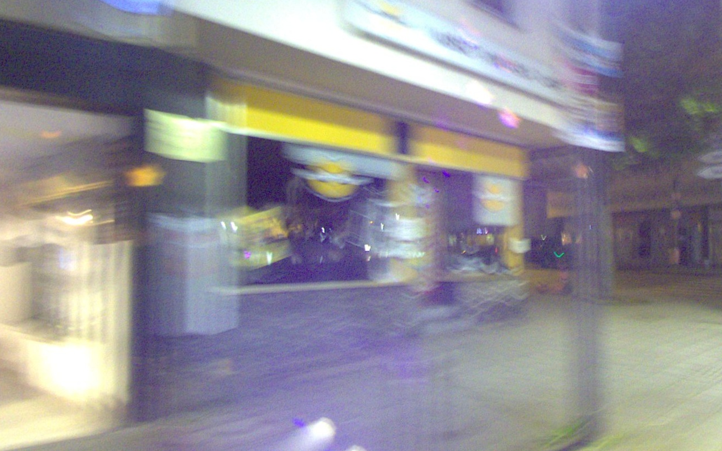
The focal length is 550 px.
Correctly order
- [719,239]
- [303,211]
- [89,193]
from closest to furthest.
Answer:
[89,193] → [303,211] → [719,239]

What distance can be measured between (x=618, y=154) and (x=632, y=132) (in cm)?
64

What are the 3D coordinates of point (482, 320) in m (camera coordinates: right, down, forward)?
(2.09, 1.57, 9.23)

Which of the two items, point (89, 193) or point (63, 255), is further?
point (63, 255)

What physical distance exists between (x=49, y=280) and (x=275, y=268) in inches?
91.1

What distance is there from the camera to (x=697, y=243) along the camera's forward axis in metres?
29.3

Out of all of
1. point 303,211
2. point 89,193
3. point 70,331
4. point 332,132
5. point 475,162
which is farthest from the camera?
point 303,211

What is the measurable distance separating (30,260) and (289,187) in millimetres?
9463

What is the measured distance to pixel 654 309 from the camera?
35.2ft

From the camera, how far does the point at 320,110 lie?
722 cm

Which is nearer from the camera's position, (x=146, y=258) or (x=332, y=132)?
(x=146, y=258)

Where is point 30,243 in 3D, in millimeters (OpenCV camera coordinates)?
(-3756, 203, 6595)

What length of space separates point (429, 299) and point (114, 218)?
561 cm

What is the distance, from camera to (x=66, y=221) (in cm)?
594

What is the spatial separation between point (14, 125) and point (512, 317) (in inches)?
304

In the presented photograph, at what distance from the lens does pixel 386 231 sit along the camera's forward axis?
8320 mm

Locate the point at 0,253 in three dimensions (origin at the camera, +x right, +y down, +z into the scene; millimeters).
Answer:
(-5951, 464, 9619)

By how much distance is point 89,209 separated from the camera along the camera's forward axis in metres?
5.22

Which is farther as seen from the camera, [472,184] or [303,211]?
[303,211]

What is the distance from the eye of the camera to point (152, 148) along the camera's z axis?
586cm

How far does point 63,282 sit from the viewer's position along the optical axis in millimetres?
6006

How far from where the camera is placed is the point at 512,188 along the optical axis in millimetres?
9956

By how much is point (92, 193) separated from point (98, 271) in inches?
29.0
